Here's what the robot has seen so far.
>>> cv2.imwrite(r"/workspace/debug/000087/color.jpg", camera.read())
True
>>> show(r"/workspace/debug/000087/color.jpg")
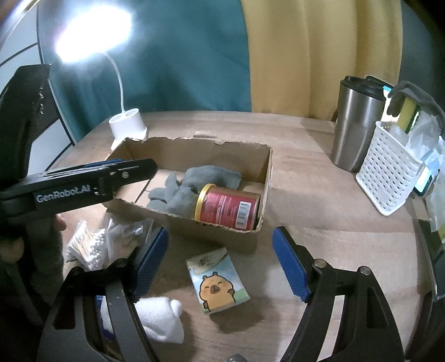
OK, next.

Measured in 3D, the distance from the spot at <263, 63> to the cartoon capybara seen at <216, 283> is 43.8 centimetres.
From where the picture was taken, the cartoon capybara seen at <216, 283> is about 14.4 centimetres away.
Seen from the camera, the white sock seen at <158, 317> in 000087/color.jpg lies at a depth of 11.4 centimetres.
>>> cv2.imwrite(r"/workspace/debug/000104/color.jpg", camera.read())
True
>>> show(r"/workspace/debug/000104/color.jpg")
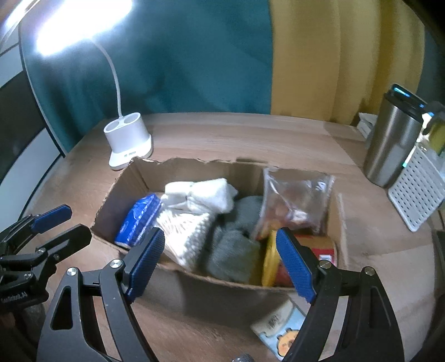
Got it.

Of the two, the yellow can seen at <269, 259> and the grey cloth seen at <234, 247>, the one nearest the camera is the yellow can.
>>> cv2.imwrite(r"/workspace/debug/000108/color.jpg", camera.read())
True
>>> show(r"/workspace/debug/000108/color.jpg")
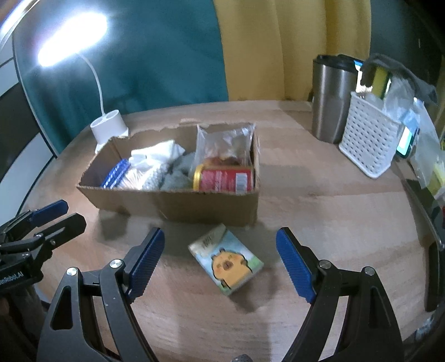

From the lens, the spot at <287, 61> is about 33.6 centimetres away.
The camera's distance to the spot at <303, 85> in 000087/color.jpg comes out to 34.0 centimetres.
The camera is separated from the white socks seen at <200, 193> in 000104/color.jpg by 18.6 centimetres.
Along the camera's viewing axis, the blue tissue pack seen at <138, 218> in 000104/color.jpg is 17.6 centimetres out.
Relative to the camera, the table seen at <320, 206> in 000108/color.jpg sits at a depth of 19.7 centimetres.
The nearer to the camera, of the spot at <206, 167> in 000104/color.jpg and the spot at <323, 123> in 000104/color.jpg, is the spot at <206, 167> in 000104/color.jpg.
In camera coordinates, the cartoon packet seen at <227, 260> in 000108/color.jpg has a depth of 14.9 centimetres.
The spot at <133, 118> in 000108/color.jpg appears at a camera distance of 48.4 centimetres.
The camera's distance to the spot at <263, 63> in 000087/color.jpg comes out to 32.9 centimetres.
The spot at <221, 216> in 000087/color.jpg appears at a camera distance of 16.6 centimetres.
